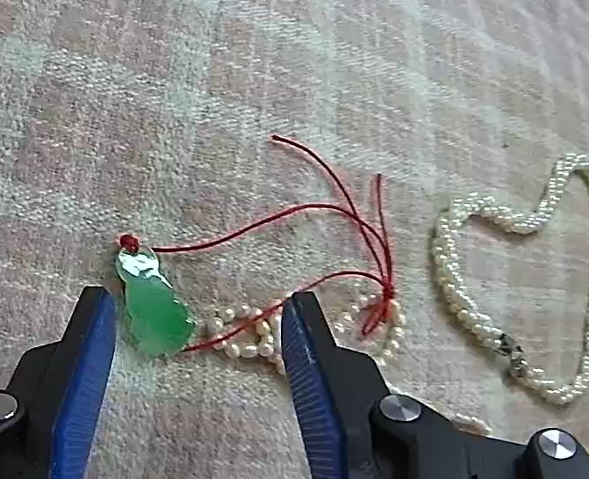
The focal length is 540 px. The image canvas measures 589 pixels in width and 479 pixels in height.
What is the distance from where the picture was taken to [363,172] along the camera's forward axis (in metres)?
0.18

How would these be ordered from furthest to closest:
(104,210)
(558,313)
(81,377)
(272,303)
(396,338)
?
(558,313), (396,338), (272,303), (104,210), (81,377)

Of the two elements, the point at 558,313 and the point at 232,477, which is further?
the point at 558,313

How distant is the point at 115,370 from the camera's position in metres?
0.13

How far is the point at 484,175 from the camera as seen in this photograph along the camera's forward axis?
220 mm

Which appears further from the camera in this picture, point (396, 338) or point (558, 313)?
point (558, 313)

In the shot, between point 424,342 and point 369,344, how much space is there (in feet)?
0.08

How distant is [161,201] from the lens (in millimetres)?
147

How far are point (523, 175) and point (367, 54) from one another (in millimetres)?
97

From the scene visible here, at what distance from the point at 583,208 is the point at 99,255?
0.796ft

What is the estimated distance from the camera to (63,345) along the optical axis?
91mm

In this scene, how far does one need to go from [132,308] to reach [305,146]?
0.251 ft

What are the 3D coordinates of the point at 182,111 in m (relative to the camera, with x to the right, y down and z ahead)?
(-0.033, -0.038, 0.154)

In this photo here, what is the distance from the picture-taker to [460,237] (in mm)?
205

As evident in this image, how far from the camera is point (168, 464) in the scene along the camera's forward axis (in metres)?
0.14

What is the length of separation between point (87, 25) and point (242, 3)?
5.6cm

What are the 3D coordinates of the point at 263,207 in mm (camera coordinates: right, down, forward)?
(-9, -10, 163)

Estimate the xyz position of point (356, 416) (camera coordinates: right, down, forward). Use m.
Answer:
(0.011, 0.028, 0.084)

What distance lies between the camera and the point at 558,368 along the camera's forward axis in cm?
22.8

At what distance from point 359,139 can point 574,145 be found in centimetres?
15.7

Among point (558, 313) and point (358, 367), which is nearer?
point (358, 367)

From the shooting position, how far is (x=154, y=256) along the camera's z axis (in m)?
0.14

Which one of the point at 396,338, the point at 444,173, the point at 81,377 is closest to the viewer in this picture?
the point at 81,377
